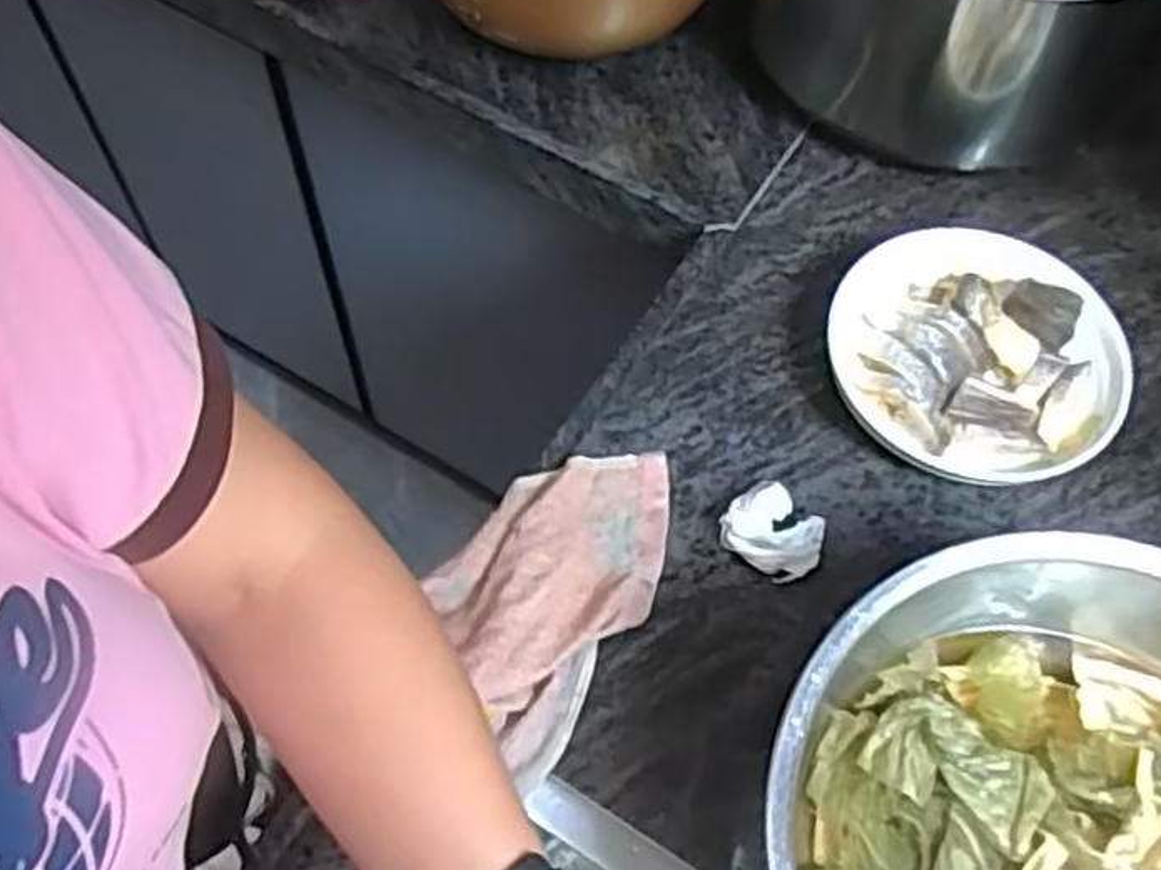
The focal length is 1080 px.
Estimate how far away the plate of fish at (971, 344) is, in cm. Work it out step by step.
Endpoints: (826, 356), (1132, 356)
Physical size ≈ 18.2 cm
Apparent size = 1132 - 826 = 306 px
Depth = focal length × physical size / apparent size = 1080 × 18.2 / 306 = 64.2 cm
